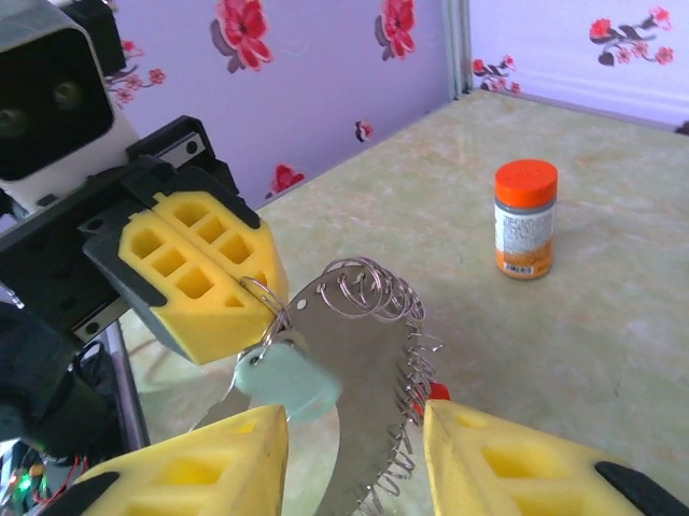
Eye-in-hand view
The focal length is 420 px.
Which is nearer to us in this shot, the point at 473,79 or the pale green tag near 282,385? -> pale green tag near 282,385
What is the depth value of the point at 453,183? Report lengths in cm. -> 57.0
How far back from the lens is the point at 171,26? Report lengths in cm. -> 55.5
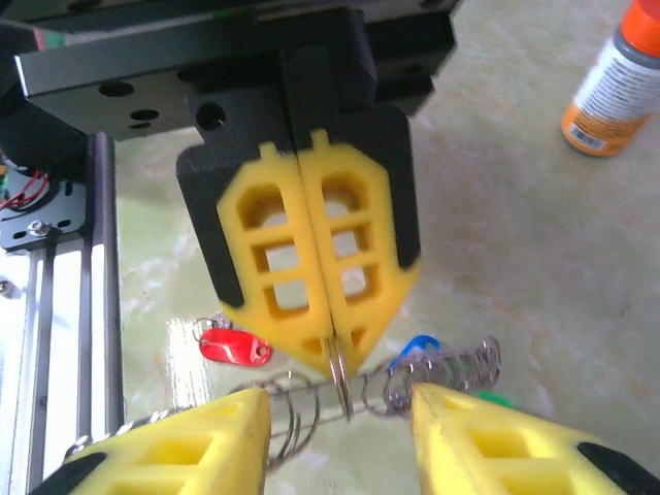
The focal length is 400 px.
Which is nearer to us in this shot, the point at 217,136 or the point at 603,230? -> point at 217,136
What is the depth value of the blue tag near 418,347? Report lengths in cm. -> 25.3
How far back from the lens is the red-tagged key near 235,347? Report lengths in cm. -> 26.4
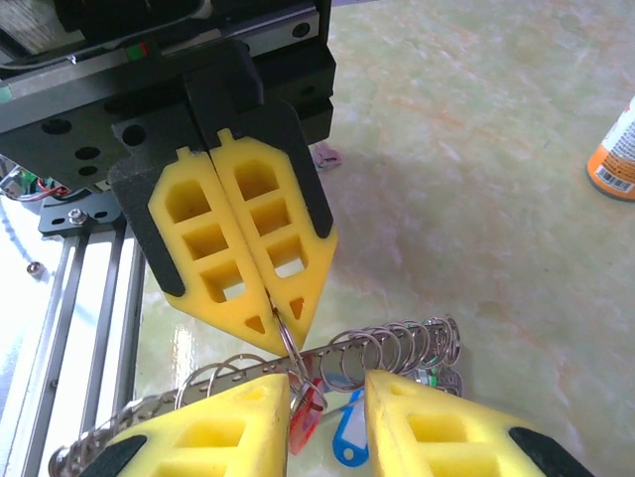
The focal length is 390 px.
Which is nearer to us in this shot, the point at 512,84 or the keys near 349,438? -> keys near 349,438
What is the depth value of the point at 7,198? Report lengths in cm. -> 34.4
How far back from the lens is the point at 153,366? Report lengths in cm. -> 25.3
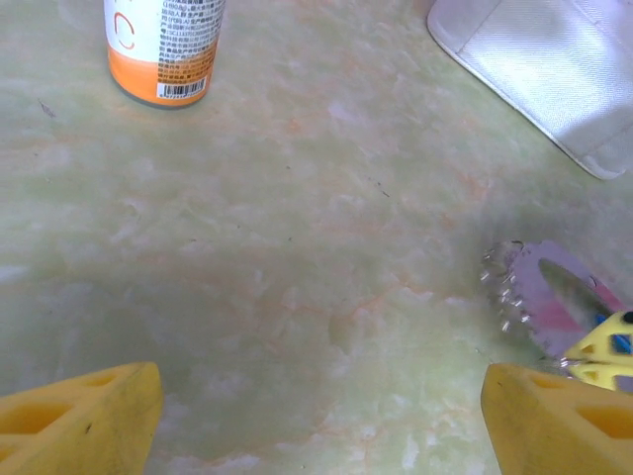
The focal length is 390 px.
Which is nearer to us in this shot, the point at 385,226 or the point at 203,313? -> point at 203,313
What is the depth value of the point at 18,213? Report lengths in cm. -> 16.4
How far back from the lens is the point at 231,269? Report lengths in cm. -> 19.1
